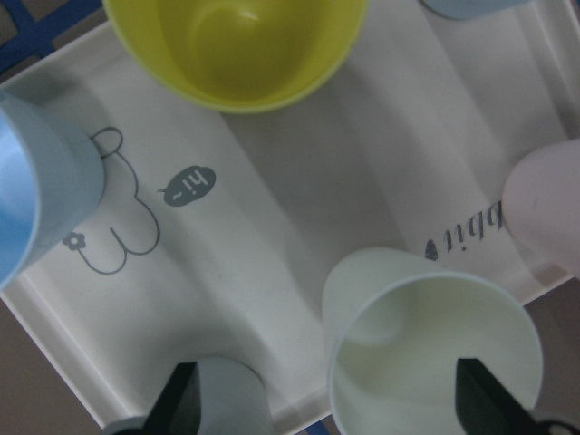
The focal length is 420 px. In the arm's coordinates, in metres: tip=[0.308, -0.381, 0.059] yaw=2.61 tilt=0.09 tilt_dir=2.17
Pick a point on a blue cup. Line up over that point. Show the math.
Blue cup: pixel (51, 165)
Spot straight below the gripper: (325, 369)
Error right in the picture ~ -0.089 m
Error up in the picture ~ 0.080 m
Picture right, in the arm's axes = (cos(yaw), sin(yaw)) = (cos(2.61), sin(2.61)) = (-0.862, 0.507)
Picture up, in the arm's axes = (-sin(yaw), cos(yaw)) = (-0.507, -0.862)
Move = error right * picture right + error up * picture up = -0.089 * (-0.862, 0.507) + 0.080 * (-0.507, -0.862) = (0.036, -0.114) m
New position = tip + move = (0.308, -0.381) + (0.036, -0.114) = (0.344, -0.495) m
Distance to move = sqrt(0.036**2 + (-0.114)**2) = 0.120 m
Lined up before the move (within 0.02 m)? 0.120 >= 0.02, so no
